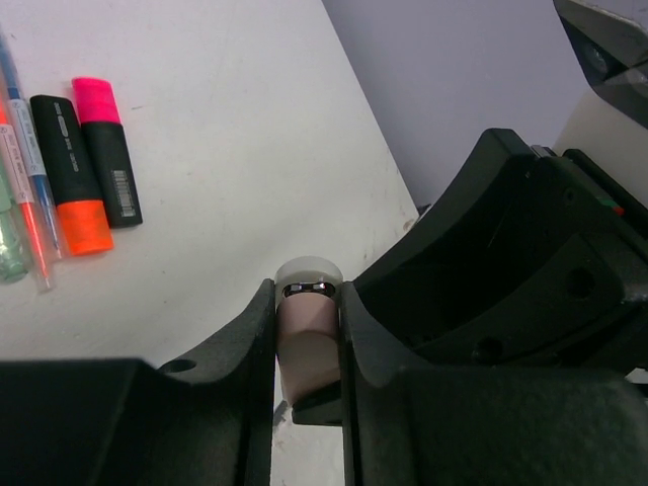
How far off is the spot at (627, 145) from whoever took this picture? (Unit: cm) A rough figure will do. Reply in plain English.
11 centimeters.
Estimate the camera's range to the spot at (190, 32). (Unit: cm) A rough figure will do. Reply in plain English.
Close to 37 centimeters.
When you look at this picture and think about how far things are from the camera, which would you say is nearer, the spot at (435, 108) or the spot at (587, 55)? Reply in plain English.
The closer one is the spot at (587, 55).
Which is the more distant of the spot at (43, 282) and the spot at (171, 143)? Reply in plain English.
I think the spot at (171, 143).
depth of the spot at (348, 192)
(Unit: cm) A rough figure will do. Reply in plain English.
The depth is 52 centimeters.
